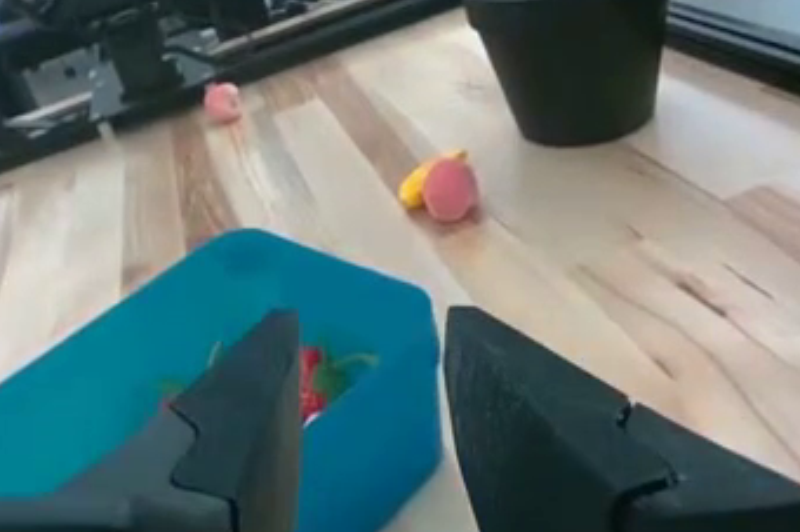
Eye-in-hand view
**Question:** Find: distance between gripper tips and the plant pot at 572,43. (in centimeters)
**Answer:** 34.9 cm

